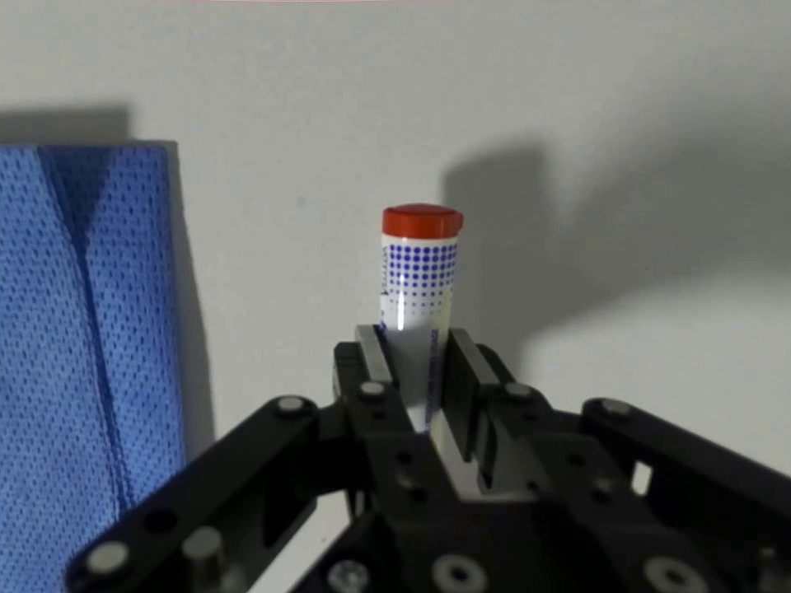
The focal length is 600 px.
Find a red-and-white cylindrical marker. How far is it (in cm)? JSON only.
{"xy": [420, 225], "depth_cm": 15.2}
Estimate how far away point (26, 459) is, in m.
0.21
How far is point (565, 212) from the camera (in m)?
0.18
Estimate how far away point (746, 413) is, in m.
0.20
